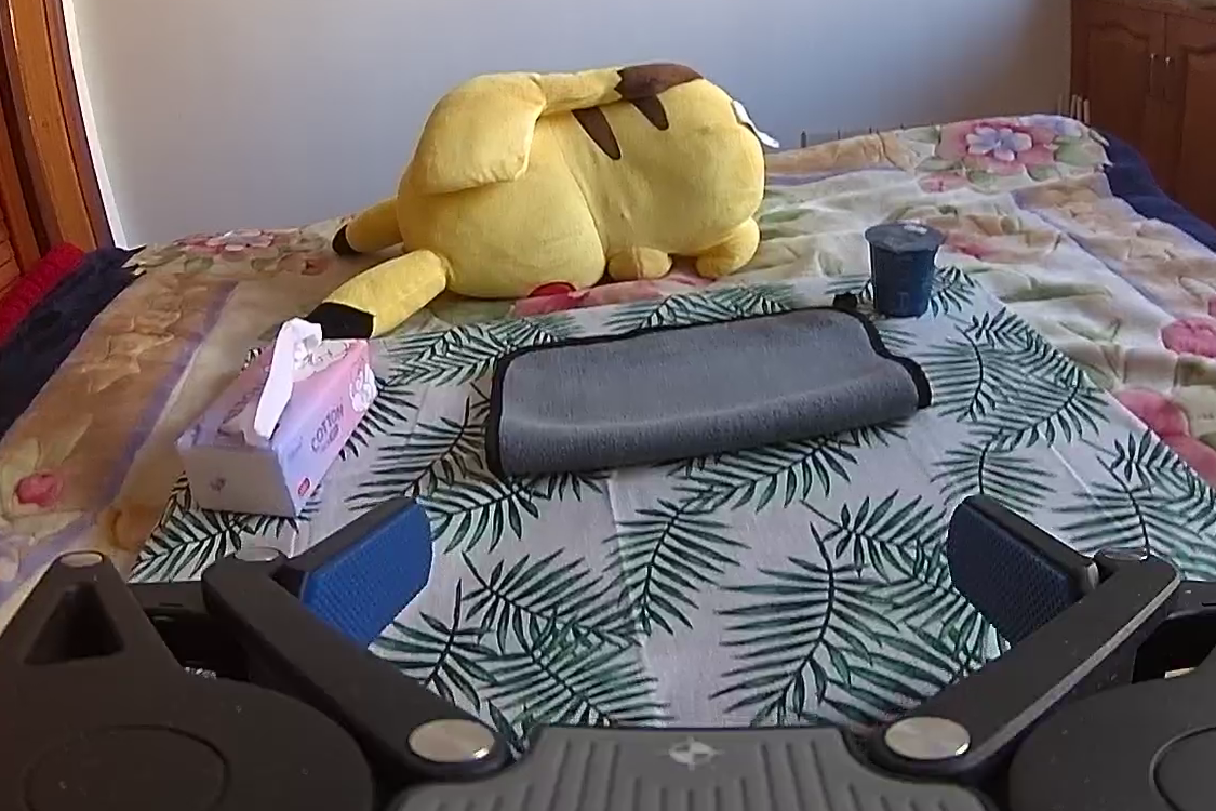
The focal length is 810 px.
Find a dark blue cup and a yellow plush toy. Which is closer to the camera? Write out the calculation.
Dark blue cup: at (902, 269), depth ≈ 66.0 cm
Yellow plush toy: at (570, 208), depth ≈ 79.2 cm
Depths: 66.0 < 79.2
Answer: dark blue cup
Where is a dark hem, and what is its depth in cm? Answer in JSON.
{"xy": [494, 417], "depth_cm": 53.9}
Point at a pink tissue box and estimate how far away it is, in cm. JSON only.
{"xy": [283, 424], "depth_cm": 46.7}
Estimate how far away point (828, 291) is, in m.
0.731
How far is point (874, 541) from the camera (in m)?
0.430
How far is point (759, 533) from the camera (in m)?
0.443
